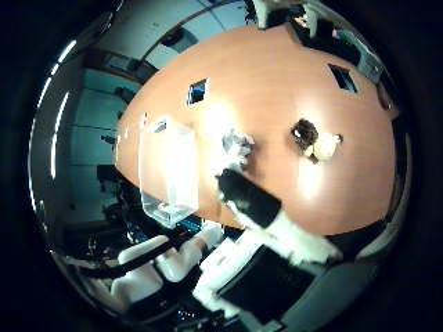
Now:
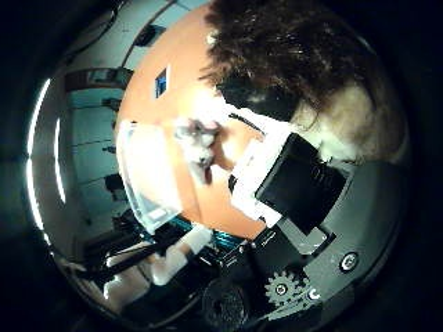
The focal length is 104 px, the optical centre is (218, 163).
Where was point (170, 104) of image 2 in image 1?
[208, 113]
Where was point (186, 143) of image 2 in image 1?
[235, 149]
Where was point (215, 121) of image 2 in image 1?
[252, 137]
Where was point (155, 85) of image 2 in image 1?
[190, 90]
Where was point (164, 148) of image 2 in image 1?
[194, 149]
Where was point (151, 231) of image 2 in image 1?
[169, 226]
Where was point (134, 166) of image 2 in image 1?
[171, 159]
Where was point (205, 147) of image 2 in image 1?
[243, 155]
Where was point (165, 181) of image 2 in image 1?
[190, 179]
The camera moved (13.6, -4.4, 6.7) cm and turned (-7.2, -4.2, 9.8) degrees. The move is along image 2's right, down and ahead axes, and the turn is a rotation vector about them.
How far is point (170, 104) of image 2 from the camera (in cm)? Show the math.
In image 1: (208, 113)
Lens distortion: too large to triangulate
Estimated depth: about 37.2 cm
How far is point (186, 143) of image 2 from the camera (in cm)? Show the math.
In image 1: (235, 149)
Lens distortion: small
Corrected for the turn = (235, 149) rotated by (7.2, 4.2, -9.8) degrees = (240, 132)
Disparity in x = 240 - 186 = 54 px
Pixels from centre = 240 - 218 = 22 px
Depth = (focal length * move right - pixels from centre * move ahead) / disparity = (104 * 13.6 - 22 * 6.7) / 54 = (1414.4 - 147.4) / 54 = 1267 / 54 = 23.5 cm
